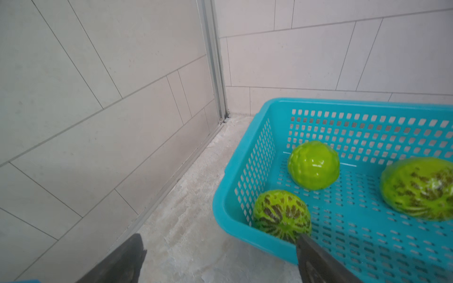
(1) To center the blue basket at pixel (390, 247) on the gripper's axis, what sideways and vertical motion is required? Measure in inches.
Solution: Move the gripper 8.2 in right and 3.8 in down.
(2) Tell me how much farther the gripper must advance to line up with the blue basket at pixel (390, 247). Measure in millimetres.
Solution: 58 mm forward.
